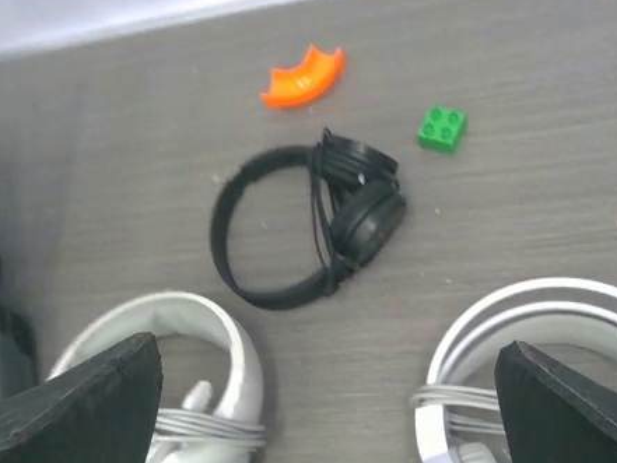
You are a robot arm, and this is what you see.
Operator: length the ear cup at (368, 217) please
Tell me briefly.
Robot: It's about 6.5 cm long.
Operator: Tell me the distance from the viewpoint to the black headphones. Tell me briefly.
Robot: Looks like 47.2 cm.
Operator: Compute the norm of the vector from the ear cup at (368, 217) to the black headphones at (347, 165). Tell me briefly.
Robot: About 5.0 cm apart.
